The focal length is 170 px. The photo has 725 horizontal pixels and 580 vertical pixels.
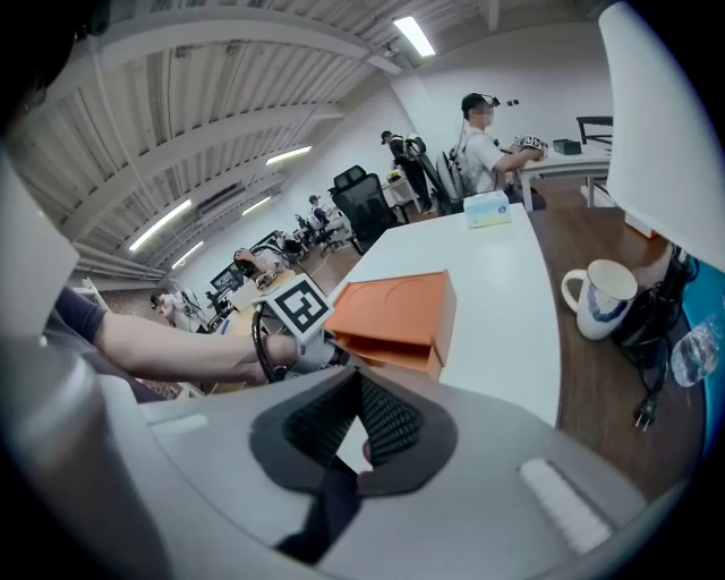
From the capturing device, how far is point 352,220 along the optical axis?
1724 mm

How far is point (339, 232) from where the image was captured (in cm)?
383.2

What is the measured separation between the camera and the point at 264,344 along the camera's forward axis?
0.622 feet

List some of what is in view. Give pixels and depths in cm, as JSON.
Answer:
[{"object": "box", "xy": [397, 305], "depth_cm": 28.5}]

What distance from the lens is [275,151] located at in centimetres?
311.0

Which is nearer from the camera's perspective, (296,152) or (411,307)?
(411,307)

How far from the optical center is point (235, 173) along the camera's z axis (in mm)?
2777

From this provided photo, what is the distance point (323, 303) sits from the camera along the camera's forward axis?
0.706 feet

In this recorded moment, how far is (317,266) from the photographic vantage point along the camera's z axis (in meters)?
3.593

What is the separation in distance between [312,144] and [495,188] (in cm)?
436.1

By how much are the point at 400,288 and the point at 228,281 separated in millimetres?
5043

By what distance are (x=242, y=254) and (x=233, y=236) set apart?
3.754m

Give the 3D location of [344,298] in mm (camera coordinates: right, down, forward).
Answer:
(-39, 29, 392)

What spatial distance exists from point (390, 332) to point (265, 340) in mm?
174

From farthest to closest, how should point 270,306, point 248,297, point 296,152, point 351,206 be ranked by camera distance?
point 296,152, point 351,206, point 248,297, point 270,306

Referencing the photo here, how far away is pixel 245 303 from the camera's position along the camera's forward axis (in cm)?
120.3

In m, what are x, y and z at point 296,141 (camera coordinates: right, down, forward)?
(-1.530, -3.382, 3.124)

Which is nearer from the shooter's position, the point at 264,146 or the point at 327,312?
the point at 327,312
